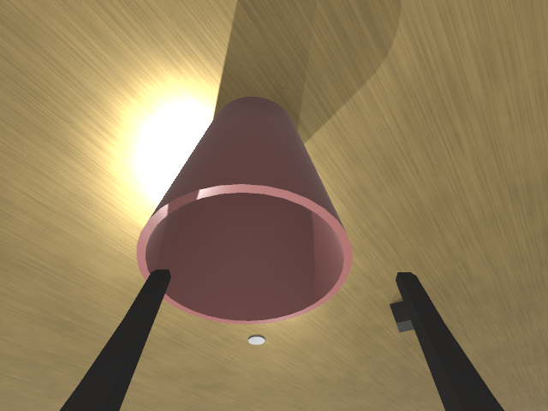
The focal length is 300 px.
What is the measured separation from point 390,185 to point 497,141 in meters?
0.070

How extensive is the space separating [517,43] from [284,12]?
124 millimetres

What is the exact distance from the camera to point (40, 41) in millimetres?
152

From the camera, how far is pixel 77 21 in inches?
5.77

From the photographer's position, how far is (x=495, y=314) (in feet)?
1.091

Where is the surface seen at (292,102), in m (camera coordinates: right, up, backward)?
(0.011, 0.060, -0.175)

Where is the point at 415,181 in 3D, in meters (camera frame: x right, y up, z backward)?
(0.100, 0.017, -0.213)

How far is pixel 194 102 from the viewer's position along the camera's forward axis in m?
0.173

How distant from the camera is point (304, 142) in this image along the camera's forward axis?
0.628 ft

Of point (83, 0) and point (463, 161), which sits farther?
point (463, 161)

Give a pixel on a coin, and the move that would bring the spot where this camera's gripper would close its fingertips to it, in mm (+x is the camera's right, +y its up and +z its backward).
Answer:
(256, 340), offset (-23, -135, -255)

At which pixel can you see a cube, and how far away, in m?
[402, 317], 0.299 m

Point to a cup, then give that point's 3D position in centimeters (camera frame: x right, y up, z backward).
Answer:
[247,232], at (-1.5, -1.5, -16.7)

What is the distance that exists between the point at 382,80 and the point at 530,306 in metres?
0.321

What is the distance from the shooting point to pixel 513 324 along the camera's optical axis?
0.348 m

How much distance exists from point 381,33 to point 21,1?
0.173m

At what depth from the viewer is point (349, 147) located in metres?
0.195

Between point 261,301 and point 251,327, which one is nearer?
point 261,301

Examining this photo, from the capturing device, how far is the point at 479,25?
0.499ft

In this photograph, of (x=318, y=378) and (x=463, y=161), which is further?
(x=318, y=378)
